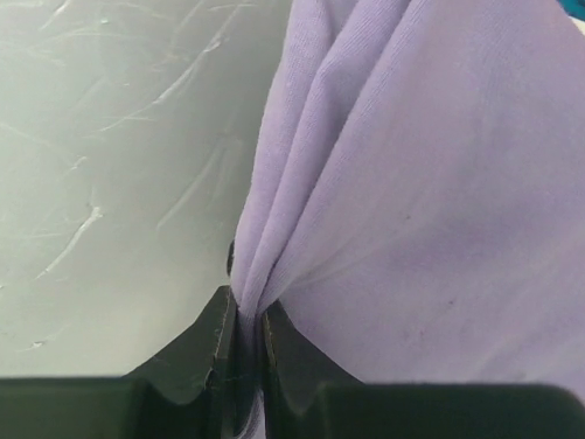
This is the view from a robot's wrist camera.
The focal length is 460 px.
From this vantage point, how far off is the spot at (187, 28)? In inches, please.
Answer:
9.4 in
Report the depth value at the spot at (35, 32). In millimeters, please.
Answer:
190 mm
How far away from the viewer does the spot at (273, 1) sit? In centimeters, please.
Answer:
26.5 cm
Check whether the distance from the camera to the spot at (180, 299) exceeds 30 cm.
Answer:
Yes
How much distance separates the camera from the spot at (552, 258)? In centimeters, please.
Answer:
18.1 cm
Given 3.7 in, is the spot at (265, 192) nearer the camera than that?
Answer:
No
